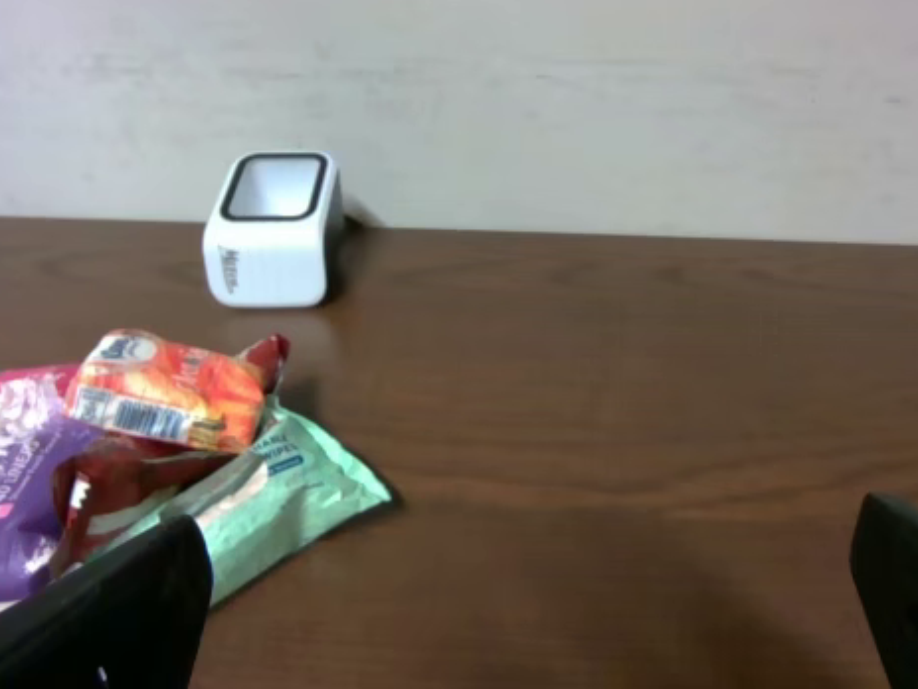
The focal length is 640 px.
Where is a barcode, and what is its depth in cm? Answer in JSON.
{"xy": [149, 420], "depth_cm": 25.9}
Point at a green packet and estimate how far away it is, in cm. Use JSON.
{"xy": [293, 488], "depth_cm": 27.4}
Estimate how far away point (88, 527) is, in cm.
24.4
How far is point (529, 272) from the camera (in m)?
0.537
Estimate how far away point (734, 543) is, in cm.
29.6
